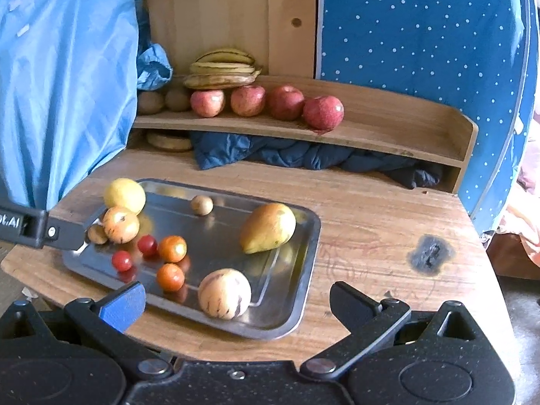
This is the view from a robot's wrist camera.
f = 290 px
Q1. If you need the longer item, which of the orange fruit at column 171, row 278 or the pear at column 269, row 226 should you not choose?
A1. the orange fruit

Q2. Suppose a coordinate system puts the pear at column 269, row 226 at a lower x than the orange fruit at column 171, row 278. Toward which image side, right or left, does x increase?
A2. left

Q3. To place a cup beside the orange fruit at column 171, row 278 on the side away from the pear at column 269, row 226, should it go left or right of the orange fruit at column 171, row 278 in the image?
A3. left

